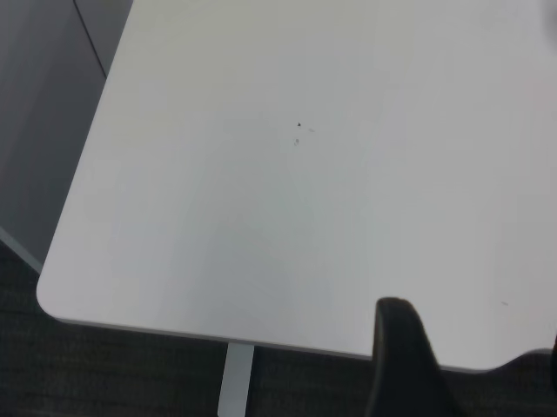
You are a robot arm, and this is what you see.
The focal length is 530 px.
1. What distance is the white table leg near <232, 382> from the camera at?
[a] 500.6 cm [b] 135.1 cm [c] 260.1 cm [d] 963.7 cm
[b] 135.1 cm
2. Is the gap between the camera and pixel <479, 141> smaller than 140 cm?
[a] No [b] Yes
[b] Yes
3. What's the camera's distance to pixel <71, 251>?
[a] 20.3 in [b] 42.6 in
[a] 20.3 in
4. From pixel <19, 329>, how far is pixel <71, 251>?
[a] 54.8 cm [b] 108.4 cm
[b] 108.4 cm
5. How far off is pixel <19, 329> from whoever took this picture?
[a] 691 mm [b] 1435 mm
[b] 1435 mm
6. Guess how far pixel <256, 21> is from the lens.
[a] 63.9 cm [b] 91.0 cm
[a] 63.9 cm
